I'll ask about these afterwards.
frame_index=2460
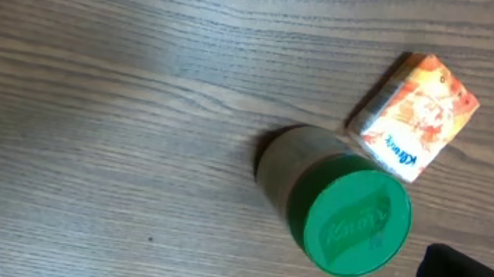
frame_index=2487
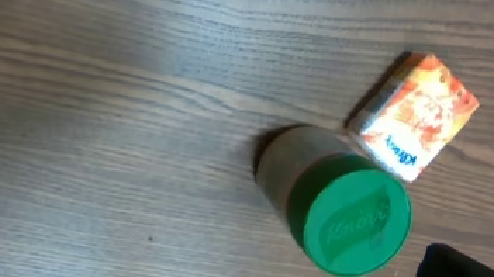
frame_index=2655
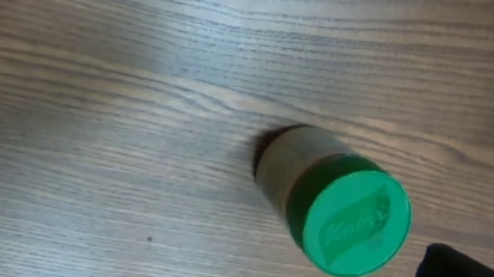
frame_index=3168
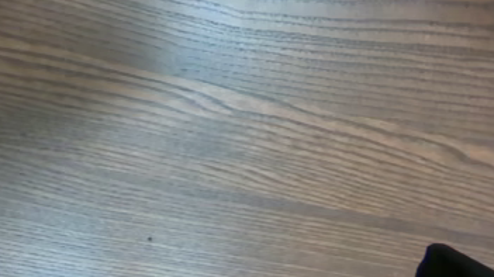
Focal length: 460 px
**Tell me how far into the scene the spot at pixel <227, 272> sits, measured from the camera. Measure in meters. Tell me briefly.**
The depth is 0.350 m.

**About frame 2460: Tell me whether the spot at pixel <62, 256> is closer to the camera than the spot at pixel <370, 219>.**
No.

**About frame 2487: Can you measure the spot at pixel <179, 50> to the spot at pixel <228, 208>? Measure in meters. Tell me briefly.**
My estimate is 0.120 m.

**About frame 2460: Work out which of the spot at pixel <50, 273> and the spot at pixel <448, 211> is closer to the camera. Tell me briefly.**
The spot at pixel <50, 273> is closer to the camera.

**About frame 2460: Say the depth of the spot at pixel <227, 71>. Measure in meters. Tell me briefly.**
Roughly 0.302 m.

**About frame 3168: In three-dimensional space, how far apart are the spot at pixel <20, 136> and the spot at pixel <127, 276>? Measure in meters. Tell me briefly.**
Straight line: 0.125 m.

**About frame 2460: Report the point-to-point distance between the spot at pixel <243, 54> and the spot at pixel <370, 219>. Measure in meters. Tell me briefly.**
Looks like 0.127 m.

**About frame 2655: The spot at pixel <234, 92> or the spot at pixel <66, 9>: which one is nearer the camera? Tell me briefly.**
Closer: the spot at pixel <66, 9>

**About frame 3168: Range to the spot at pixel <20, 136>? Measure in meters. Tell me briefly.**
It's about 0.277 m away.

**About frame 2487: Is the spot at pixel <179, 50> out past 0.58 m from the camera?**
No.

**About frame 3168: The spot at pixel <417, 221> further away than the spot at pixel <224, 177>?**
Yes.

